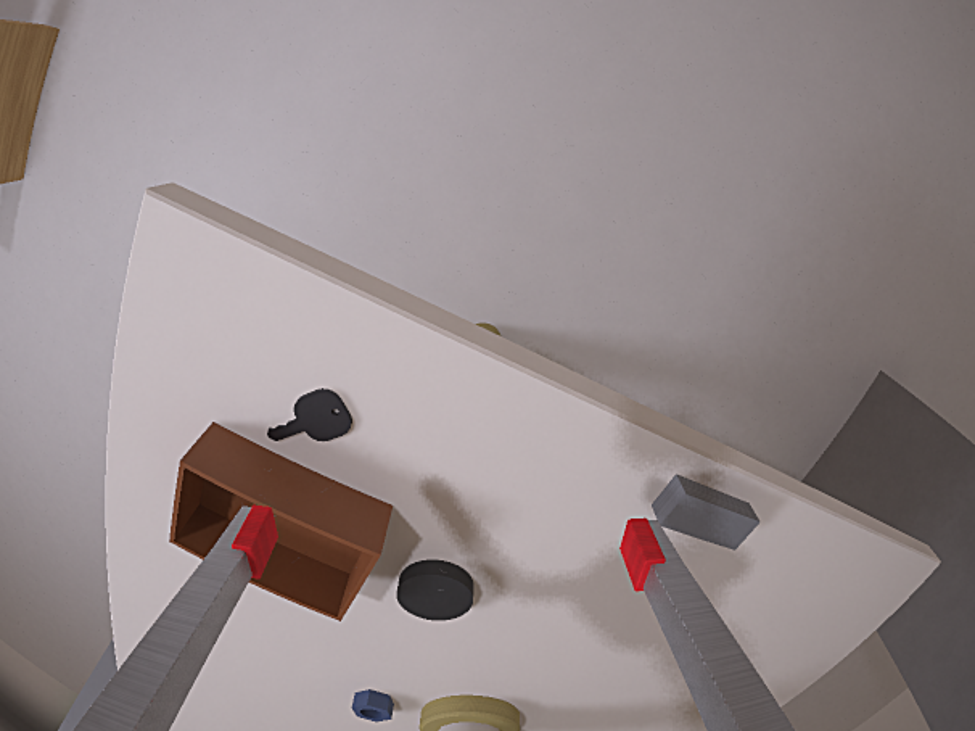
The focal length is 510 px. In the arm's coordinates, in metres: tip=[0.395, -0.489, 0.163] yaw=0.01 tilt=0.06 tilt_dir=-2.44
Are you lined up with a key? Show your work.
Key: pixel (316, 417)
Where the gripper would land: (463, 382)
Offset right in the picture ≈ -0.075 m
Offset up in the picture ≈ -0.024 m
Picture right, in the arm's axes = (cos(yaw), sin(yaw)) = (cos(0.01), sin(0.01)) = (1.000, 0.010)
Picture up, in the arm's axes = (-sin(yaw), cos(yaw)) = (-0.010, 1.000)
Move = offset right · picture right + offset up · picture up = -0.075 · (1.000, 0.010) + (-0.024) · (-0.010, 1.000) = (-0.075, -0.025) m
Goal = tip + move = (0.395, -0.489) + (-0.075, -0.025) = (0.320, -0.514) m
Length of the move = √((-0.075)² + (-0.025)²) = 0.079 m
Lined up (within 0.02 m)? 0.079 ≥ 0.02, so no
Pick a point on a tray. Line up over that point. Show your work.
Tray: pixel (293, 496)
Where the gripper would land: (463, 382)
Offset right in the picture ≈ -0.085 m
Offset up in the picture ≈ -0.060 m
Picture right, in the arm's axes = (cos(yaw), sin(yaw)) = (cos(0.01), sin(0.01)) = (1.000, 0.010)
Picture up, in the arm's axes = (-sin(yaw), cos(yaw)) = (-0.010, 1.000)
Move = offset right · picture right + offset up · picture up = -0.085 · (1.000, 0.010) + (-0.060) · (-0.010, 1.000) = (-0.084, -0.061) m
Goal = tip + move = (0.395, -0.489) + (-0.084, -0.061) = (0.311, -0.550) m
Length of the move = √((-0.084)² + (-0.061)²) = 0.104 m
Lined up already (within 0.02 m)? 0.104 ≥ 0.02, so no
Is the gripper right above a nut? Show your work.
Nut: pixel (375, 702)
Where the gripper would land: (463, 382)
Offset right in the picture ≈ -0.062 m
Offset up in the picture ≈ -0.312 m
Picture right, in the arm's axes = (cos(yaw), sin(yaw)) = (cos(0.01), sin(0.01)) = (1.000, 0.010)
Picture up, in the arm's axes = (-sin(yaw), cos(yaw)) = (-0.010, 1.000)
Move = offset right · picture right + offset up · picture up = -0.062 · (1.000, 0.010) + (-0.312) · (-0.010, 1.000) = (-0.059, -0.313) m
Goal = tip + move = (0.395, -0.489) + (-0.059, -0.313) = (0.336, -0.802) m
Length of the move = √((-0.059)² + (-0.313)²) = 0.319 m
Lined up (within 0.02 m)? 0.319 ≥ 0.02, so no
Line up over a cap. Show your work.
Cap: pixel (435, 590)
Where the gripper would land: (463, 382)
Offset right in the picture ≈ -0.011 m
Offset up in the picture ≈ -0.139 m
Picture right, in the arm's axes = (cos(yaw), sin(yaw)) = (cos(0.01), sin(0.01)) = (1.000, 0.010)
Picture up, in the arm's axes = (-sin(yaw), cos(yaw)) = (-0.010, 1.000)
Move = offset right · picture right + offset up · picture up = -0.011 · (1.000, 0.010) + (-0.139) · (-0.010, 1.000) = (-0.010, -0.139) m
Goal = tip + move = (0.395, -0.489) + (-0.010, -0.139) = (0.385, -0.628) m
Length of the move = √((-0.010)² + (-0.139)²) = 0.139 m
Lined up already (within 0.02 m)? 0.139 ≥ 0.02, so no
